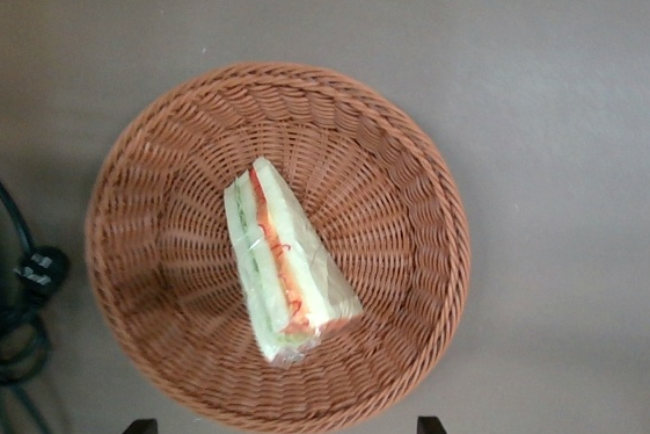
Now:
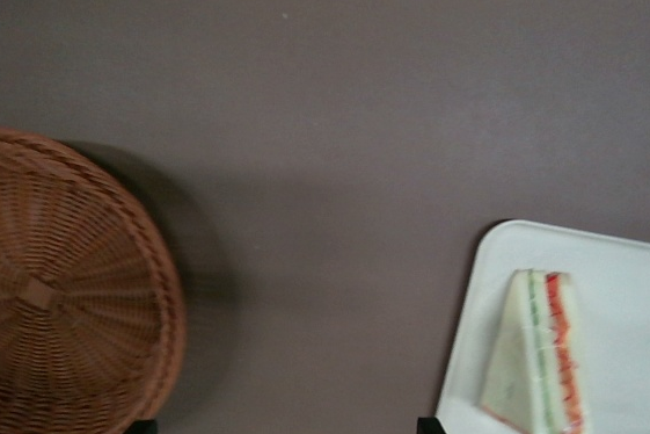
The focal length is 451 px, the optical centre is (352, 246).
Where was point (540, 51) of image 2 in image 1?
out of view
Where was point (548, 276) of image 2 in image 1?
out of view
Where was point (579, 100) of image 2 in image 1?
out of view
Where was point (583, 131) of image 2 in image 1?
out of view
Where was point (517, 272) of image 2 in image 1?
out of view
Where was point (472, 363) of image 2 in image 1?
out of view
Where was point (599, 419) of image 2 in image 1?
out of view
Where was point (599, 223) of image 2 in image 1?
out of view
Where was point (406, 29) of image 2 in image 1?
out of view
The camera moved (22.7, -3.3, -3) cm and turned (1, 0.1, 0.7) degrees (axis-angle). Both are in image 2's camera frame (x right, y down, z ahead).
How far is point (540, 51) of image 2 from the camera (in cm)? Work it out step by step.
In image 1: out of view, so can't triangulate
Depth ≈ 37.1 cm
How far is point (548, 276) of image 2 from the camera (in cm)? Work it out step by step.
In image 1: out of view, so can't triangulate
Depth ≈ 40.4 cm
